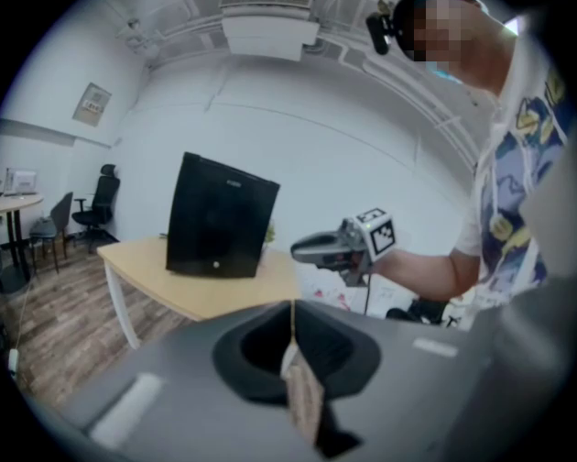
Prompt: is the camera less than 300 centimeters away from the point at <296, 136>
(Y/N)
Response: Y

